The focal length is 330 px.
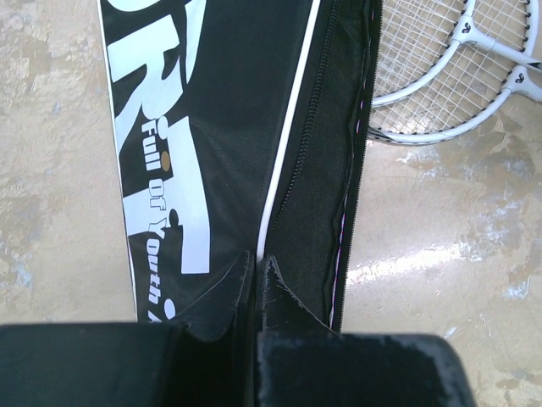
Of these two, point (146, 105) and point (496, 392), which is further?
point (496, 392)

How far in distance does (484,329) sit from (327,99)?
0.227 meters

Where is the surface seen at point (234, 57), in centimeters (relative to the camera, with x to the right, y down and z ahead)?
(-2.1, -7.5, 16.6)

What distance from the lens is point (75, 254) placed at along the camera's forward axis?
0.268 m

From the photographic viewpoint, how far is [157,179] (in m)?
0.205

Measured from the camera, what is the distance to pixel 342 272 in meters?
0.266

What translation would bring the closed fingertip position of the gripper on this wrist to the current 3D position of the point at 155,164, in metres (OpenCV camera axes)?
(-0.068, -0.050, 0.059)

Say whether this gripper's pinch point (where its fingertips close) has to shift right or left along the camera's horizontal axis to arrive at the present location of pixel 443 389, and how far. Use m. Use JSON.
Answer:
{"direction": "right", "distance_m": 0.024}

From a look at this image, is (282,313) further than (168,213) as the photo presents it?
No

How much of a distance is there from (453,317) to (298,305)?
0.782 feet

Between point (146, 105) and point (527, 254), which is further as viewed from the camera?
point (527, 254)

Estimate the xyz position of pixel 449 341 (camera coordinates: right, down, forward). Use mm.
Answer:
(143, 111, 270)

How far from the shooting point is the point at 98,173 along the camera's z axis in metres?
0.267

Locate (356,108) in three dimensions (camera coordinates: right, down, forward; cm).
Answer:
(6.2, -7.6, 25.4)

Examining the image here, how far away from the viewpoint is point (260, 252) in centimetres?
14.1

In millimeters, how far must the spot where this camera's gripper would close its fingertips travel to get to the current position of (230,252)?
16

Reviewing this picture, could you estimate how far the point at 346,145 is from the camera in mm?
255

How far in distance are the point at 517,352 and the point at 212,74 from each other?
316mm

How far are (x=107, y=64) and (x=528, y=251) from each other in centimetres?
36.6

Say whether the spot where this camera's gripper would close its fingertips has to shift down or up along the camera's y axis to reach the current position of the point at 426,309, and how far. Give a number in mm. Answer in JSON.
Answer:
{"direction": "down", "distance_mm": 60}

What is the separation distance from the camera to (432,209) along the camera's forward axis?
0.878 feet

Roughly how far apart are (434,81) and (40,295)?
367 millimetres

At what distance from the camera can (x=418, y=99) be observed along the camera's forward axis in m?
0.266

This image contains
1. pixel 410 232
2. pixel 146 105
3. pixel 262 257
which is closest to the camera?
pixel 262 257

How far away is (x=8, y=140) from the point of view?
0.875 feet

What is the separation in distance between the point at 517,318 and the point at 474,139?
0.497ft

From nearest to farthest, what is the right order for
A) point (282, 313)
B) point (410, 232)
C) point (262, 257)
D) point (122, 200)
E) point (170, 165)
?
point (282, 313), point (262, 257), point (170, 165), point (122, 200), point (410, 232)
